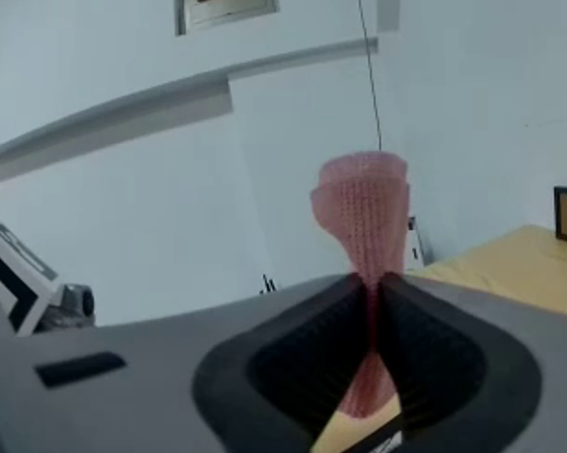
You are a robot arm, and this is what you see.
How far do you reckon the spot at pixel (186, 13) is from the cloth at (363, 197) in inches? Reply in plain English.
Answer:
approx 55.7 inches
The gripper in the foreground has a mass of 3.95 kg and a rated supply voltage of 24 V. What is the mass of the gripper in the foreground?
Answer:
The mass of the gripper is 3.95 kg.
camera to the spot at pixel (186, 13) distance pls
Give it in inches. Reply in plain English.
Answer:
I'd say 41.6 inches.
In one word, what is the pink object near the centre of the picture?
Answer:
Cloth
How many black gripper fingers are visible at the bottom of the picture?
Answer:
Two black gripper fingers are visible.
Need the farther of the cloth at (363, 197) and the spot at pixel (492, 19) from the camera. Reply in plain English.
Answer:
The spot at pixel (492, 19) sits farther back.
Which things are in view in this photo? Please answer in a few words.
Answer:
Pink cloth, black gripper fingers, tan surface, pale walls
